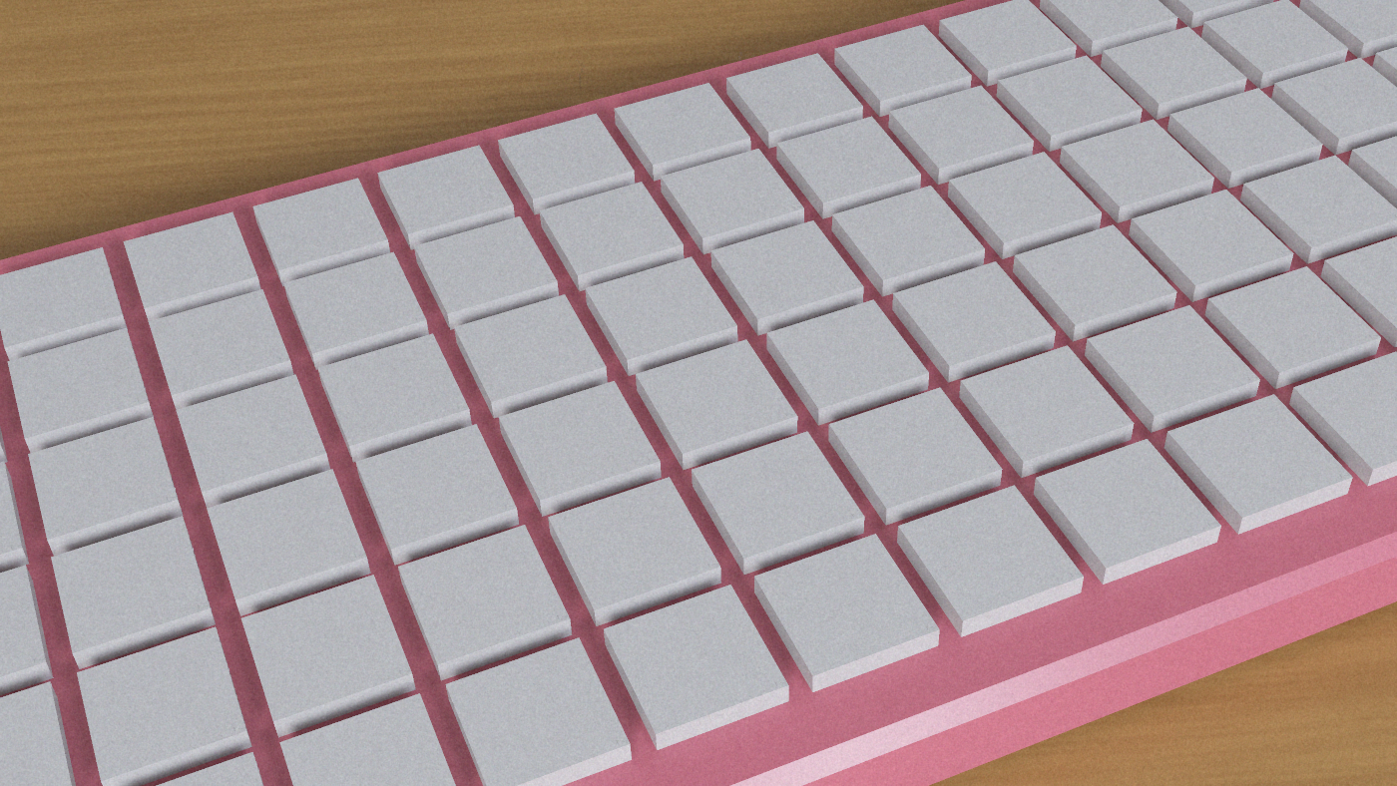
Distance of point (1376, 210) from the lens in cm? Round it. Tell me briefly.
Answer: That's 26 cm.
how far apart point (122, 266) and point (435, 503)
(in cm) Round it. Tell me briefly.
Answer: That's roughly 7 cm.
What's the camera depth reading for point (606, 277) in cm? Round it. Tell me briefly.
Answer: 26 cm, roughly.
point (435, 503) further than 40 cm from cam
Answer: No.
If you stretched a string from point (1376, 210) straight to point (635, 229), how long would it be in cm? Round it. Tell me briefly.
Answer: Straight line: 11 cm.
Find the real distance, not the image one, between point (606, 277) and point (650, 144). (in cm) Round it. Tell me briefly.
Answer: That's roughly 3 cm.
Point (122, 266) is less than 49 cm from camera, true?
Answer: Yes.
